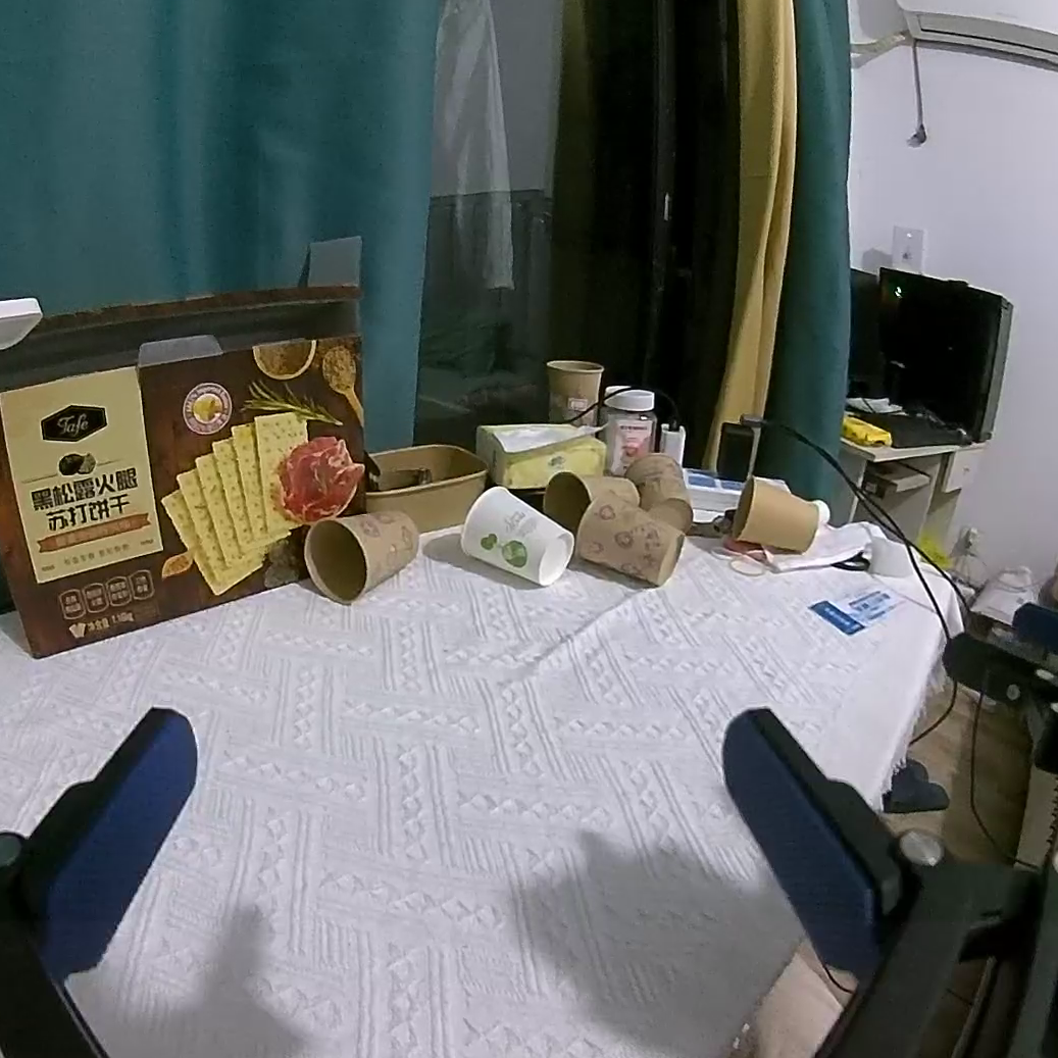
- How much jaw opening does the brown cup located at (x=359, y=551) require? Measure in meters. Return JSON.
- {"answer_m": 0.099}
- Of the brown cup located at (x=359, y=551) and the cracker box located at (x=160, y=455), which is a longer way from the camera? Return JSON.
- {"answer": "brown cup"}
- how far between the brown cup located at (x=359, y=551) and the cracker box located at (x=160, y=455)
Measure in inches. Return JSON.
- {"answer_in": 7.7}
